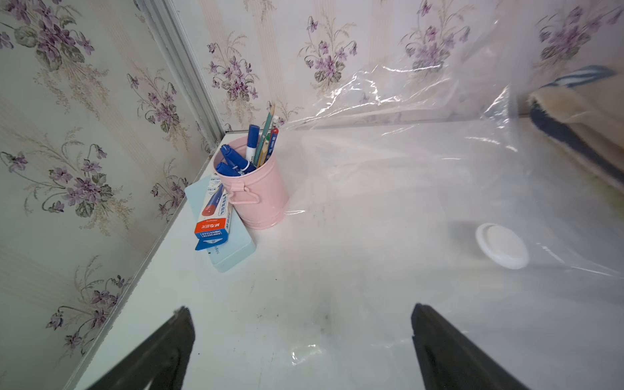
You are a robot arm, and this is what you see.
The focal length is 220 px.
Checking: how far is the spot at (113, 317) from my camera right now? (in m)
0.341 meters
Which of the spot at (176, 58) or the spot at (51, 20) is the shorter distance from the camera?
The spot at (51, 20)
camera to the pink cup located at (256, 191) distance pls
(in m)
0.312 meters
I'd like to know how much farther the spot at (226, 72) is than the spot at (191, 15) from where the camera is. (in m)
0.067 meters
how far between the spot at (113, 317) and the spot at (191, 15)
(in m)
0.517 meters
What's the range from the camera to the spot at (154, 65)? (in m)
0.425 meters
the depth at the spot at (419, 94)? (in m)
0.473 meters
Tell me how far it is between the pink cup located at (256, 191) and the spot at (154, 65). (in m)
0.345 meters
